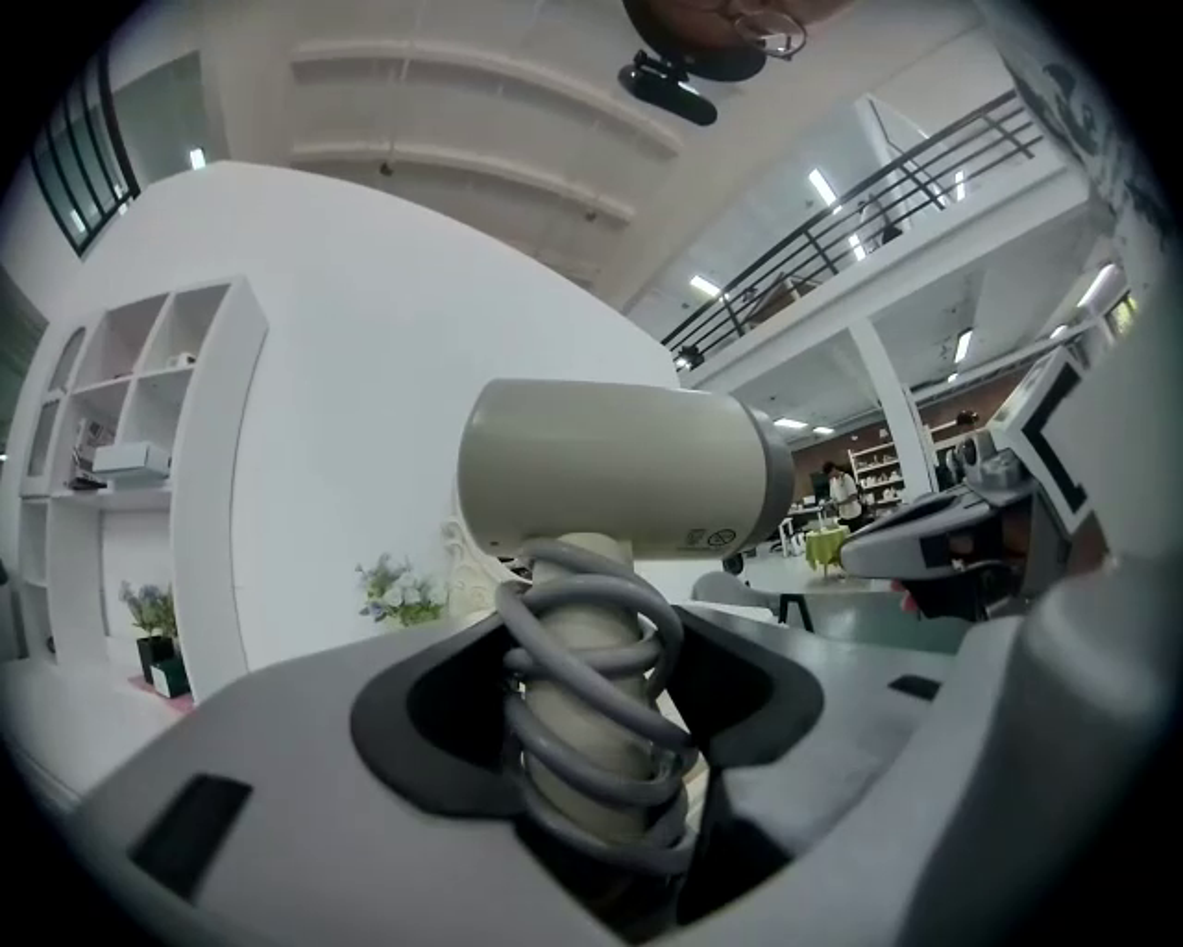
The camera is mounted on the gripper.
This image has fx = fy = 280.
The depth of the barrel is 9.4 cm.
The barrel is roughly 5.9 cm across.
